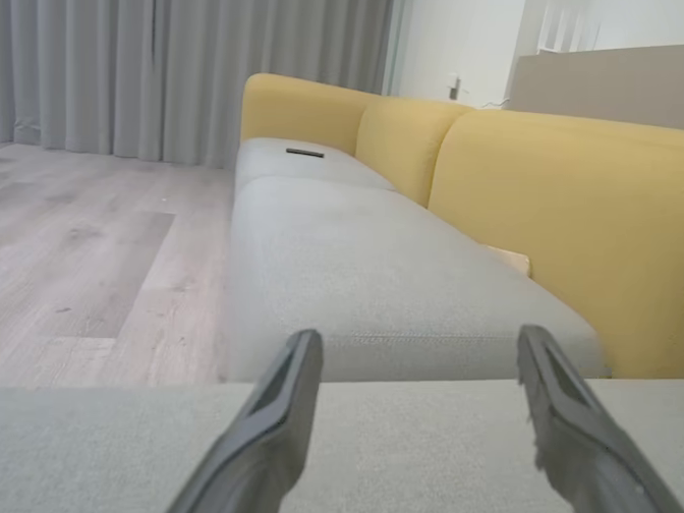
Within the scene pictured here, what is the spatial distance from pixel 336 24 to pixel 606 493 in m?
3.881

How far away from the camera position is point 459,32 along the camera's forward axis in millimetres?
2403

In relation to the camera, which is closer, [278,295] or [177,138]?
[278,295]

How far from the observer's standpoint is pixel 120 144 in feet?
11.760

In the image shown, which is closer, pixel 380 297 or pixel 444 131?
pixel 380 297

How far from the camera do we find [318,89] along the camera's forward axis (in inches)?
114.04

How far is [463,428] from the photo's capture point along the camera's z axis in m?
0.391

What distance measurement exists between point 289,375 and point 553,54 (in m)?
1.843

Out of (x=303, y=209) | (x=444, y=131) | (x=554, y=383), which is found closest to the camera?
(x=554, y=383)

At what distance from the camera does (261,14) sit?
3.496 metres

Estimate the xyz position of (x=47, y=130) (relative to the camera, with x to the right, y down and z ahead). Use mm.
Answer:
(-1849, -788, 3478)

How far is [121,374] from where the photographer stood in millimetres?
1081

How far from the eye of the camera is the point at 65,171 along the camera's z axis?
289.8 cm

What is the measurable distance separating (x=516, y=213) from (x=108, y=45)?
316.5cm

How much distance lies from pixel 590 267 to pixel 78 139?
11.484ft

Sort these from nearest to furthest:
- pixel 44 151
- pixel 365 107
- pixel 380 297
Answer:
pixel 380 297, pixel 365 107, pixel 44 151

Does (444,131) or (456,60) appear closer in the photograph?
(444,131)

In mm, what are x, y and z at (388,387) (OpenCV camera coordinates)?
(45, 128, 477)

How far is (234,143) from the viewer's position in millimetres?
3702

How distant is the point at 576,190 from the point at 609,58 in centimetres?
64.5

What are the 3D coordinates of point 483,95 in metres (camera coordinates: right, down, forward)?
(0.595, -0.676, 2.077)

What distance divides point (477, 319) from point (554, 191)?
0.461 m

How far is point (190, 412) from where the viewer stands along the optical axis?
393mm
